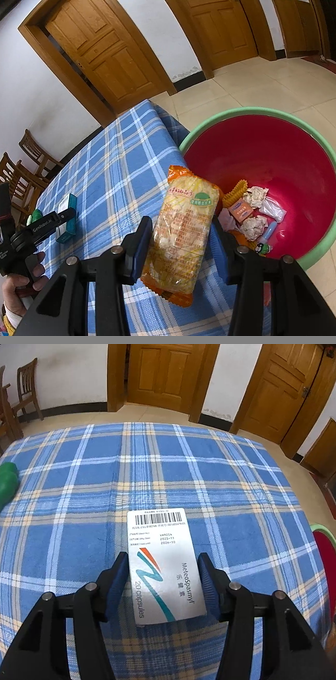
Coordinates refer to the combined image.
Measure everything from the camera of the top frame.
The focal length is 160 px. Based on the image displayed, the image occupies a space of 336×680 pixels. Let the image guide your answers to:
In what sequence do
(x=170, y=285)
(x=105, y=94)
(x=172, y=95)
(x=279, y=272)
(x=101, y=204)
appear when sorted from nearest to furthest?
(x=279, y=272) → (x=170, y=285) → (x=101, y=204) → (x=172, y=95) → (x=105, y=94)

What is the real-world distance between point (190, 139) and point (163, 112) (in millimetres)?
224

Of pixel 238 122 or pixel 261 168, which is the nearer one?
pixel 238 122

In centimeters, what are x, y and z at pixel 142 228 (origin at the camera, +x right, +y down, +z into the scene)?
(-1.8, 4.0, 9.8)

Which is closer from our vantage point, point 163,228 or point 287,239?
point 163,228

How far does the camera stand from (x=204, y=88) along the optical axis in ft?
4.634

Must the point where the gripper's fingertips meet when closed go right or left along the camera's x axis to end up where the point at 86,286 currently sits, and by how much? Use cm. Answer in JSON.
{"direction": "left", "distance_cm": 5.6}

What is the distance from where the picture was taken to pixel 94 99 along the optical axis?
1.675 meters

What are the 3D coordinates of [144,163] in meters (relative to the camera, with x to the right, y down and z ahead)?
(-0.034, -0.007, 0.227)

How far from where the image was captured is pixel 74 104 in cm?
152.7

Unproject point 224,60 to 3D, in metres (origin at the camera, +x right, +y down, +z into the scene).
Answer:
(0.651, -1.322, 1.521)

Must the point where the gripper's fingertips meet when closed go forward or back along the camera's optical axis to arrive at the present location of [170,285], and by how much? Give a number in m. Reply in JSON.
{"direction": "back", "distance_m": 0.038}

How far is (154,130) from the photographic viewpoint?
0.869 feet

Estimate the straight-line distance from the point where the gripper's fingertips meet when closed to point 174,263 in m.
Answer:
0.038

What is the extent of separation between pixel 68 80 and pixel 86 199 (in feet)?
5.729

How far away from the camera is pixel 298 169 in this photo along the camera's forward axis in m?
0.212

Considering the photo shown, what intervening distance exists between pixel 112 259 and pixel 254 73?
179.5cm

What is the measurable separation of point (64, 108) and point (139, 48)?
1109 millimetres

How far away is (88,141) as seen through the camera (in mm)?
1962

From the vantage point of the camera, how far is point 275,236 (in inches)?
11.09

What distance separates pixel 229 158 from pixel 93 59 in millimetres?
2000

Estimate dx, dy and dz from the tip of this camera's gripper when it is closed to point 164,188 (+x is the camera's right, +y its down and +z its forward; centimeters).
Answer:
(-1.4, -2.3, 5.4)

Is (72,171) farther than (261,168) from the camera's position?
Yes

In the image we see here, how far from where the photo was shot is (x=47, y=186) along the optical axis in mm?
1451

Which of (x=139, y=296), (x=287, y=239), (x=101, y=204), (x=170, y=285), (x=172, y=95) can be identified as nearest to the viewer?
(x=170, y=285)

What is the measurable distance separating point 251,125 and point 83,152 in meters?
0.407

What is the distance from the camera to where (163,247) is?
9.8 centimetres
